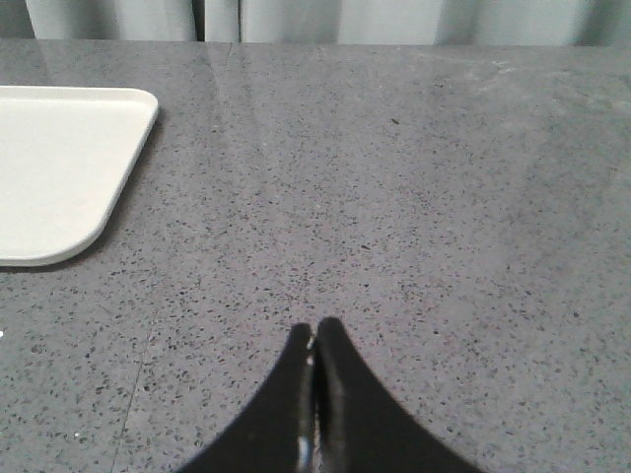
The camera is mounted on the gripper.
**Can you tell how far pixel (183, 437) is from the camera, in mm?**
217 mm

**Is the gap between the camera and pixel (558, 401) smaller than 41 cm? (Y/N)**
Y

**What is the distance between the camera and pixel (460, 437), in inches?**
8.7 in

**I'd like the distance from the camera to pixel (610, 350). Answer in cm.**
25.7 cm

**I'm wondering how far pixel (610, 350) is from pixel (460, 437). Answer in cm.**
10.2 cm

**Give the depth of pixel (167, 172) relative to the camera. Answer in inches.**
14.6 in

